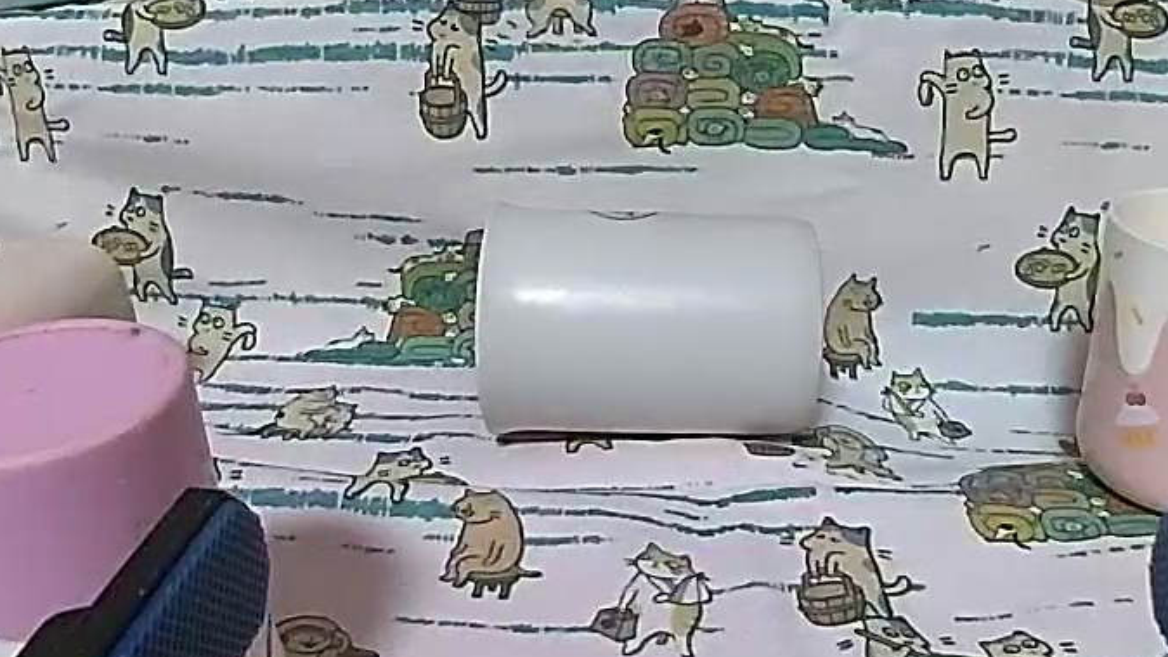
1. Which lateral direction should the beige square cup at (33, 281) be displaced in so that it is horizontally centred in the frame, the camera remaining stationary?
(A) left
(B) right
B
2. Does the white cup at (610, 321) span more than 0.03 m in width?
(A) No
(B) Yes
B
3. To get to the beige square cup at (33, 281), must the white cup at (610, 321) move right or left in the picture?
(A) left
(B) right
A
